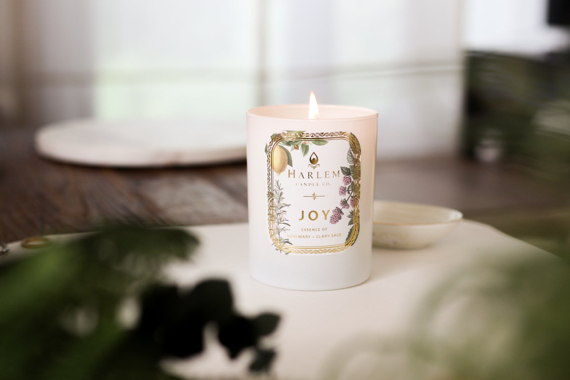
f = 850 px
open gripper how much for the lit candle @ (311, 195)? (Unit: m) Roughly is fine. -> About 0.07 meters.
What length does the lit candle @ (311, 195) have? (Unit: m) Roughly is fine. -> About 0.12 meters.
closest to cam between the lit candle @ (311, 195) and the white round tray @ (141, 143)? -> The lit candle.
